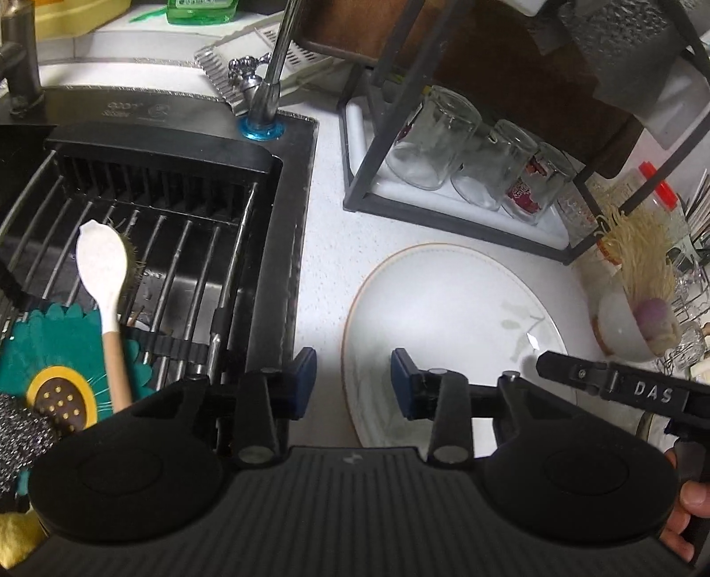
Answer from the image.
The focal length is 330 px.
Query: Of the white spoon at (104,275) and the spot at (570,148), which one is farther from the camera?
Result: spot at (570,148)
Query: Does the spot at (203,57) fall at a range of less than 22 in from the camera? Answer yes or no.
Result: Yes.
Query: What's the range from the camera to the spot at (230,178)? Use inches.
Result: 9.8
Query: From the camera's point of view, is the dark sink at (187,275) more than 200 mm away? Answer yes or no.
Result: Yes.
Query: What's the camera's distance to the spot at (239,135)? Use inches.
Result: 10.4
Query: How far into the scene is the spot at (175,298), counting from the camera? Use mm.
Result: 261
